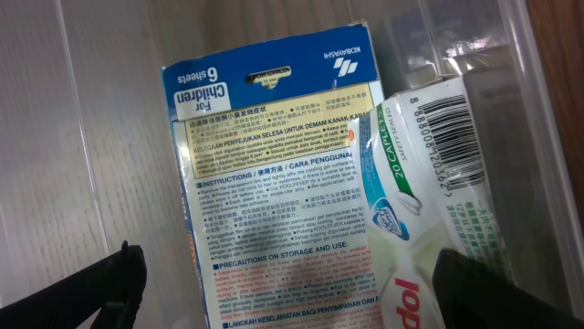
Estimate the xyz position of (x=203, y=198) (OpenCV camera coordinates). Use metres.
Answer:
(-0.040, 0.016, 0.137)

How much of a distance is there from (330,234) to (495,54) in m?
0.141

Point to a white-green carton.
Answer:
[438,164]

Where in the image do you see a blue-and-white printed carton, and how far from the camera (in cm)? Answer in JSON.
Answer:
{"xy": [265, 201], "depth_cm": 13.6}

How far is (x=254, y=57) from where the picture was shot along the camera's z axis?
5.33 inches

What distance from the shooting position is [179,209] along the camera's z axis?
169 mm

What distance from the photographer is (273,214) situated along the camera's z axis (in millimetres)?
136

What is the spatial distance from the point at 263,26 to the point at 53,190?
154 mm

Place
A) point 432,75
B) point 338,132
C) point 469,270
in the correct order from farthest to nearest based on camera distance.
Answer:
point 432,75
point 338,132
point 469,270

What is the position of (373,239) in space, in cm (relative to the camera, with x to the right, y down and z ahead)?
(3.7, 3.4, 13.0)

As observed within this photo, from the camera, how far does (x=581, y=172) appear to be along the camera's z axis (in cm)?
16.6

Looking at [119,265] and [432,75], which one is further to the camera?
[432,75]

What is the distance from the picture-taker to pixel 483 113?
168 millimetres

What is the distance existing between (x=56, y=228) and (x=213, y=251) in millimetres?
105

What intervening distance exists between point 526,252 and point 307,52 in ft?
0.532

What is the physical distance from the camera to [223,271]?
137 mm

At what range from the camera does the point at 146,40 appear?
17.1 cm

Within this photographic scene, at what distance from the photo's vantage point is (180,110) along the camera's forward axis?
137 millimetres

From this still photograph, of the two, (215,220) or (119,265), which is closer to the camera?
(119,265)
